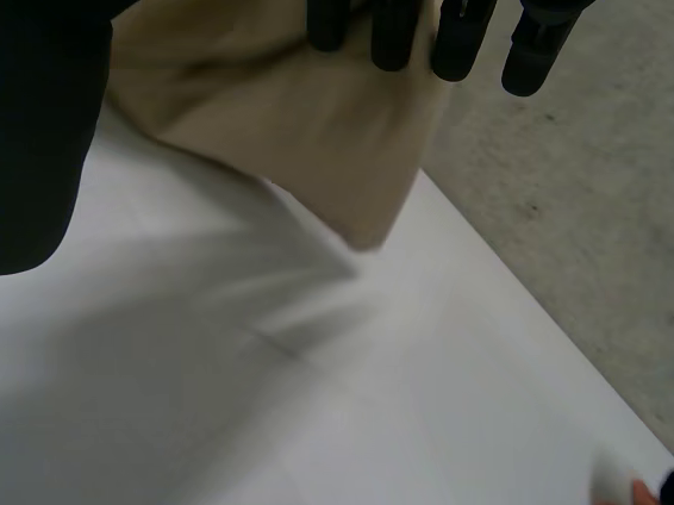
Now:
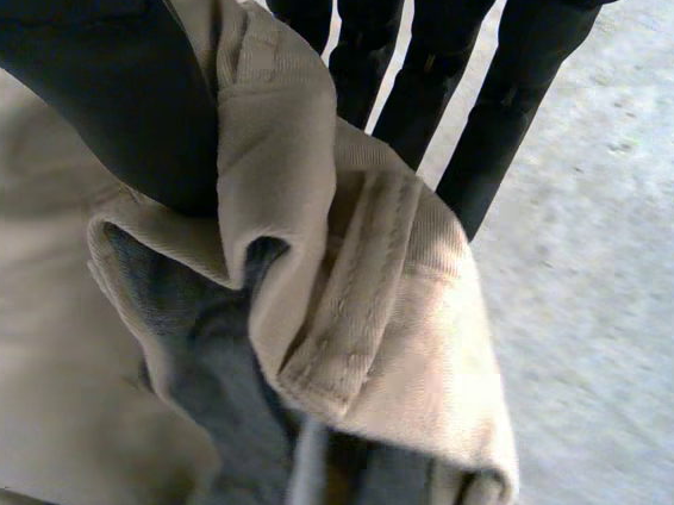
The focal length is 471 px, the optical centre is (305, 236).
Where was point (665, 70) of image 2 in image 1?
out of view
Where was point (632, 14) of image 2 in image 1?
out of view
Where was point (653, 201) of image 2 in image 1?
out of view
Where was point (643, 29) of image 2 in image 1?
out of view
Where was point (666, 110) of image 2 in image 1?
out of view
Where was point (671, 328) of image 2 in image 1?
out of view
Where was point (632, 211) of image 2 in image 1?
out of view
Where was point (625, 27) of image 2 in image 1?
out of view
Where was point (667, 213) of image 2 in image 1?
out of view
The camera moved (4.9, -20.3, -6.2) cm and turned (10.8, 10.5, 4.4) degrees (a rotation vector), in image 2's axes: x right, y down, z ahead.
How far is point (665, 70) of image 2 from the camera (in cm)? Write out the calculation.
Same point in image 1: out of view, so can't triangulate
Depth ≈ 61.3 cm
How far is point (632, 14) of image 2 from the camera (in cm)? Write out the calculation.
Same point in image 1: out of view, so can't triangulate
Depth ≈ 63.2 cm
